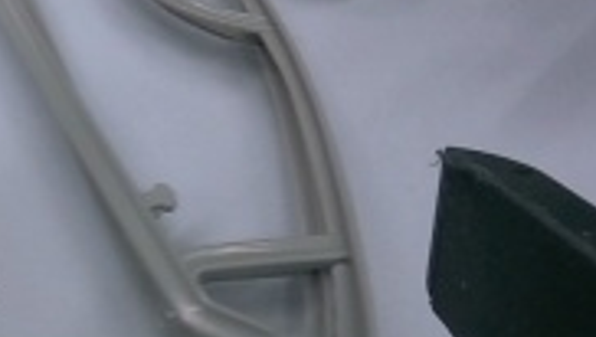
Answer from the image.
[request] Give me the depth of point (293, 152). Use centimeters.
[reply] approximately 27.7 cm
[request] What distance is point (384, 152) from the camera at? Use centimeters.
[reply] approximately 28.9 cm
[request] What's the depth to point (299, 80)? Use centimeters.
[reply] approximately 29.2 cm
